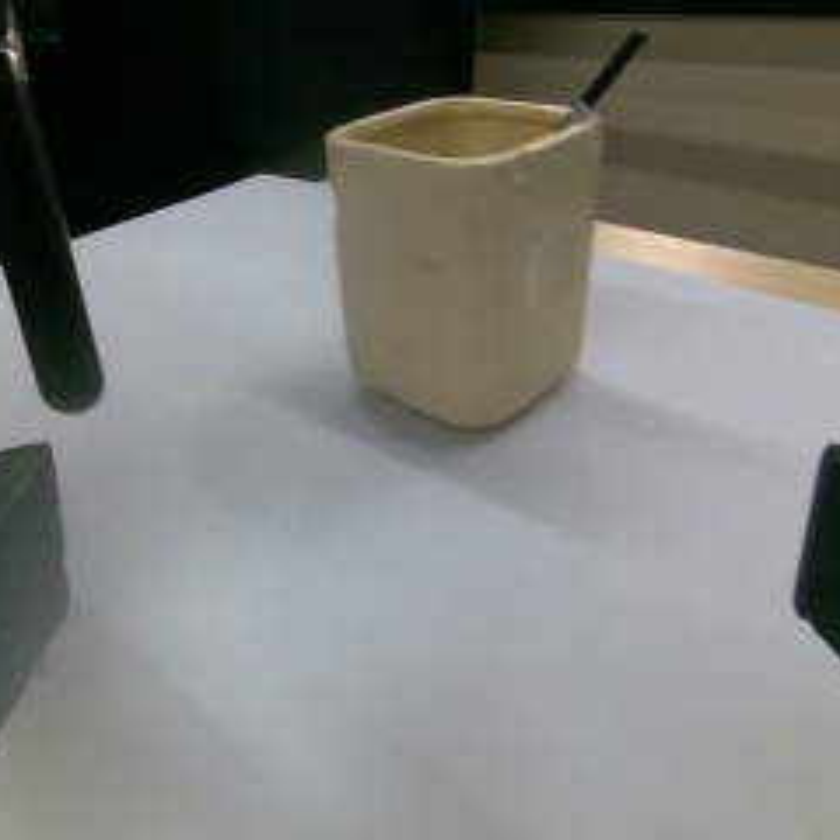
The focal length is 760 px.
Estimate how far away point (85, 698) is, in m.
0.212
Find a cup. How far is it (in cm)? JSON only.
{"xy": [467, 264], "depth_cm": 25.6}
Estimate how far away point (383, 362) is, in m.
0.308
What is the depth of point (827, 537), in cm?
8.7
